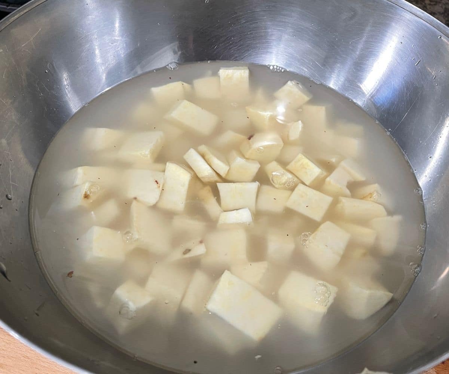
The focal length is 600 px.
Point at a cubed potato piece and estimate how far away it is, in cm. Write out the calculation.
Pixel: (243, 307)
Opposite edges: (215, 287), (272, 327)
Size in the image = sqrt((272 - 215)**2 + (327 - 287)**2) = 70 px
Real size ~ 4.0 cm
Distance = focal length * real size / size in the image = 600 * 4.0 / 70 = 34.3 cm
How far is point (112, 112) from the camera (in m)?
0.444
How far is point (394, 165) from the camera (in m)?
0.433
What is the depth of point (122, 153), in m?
0.413
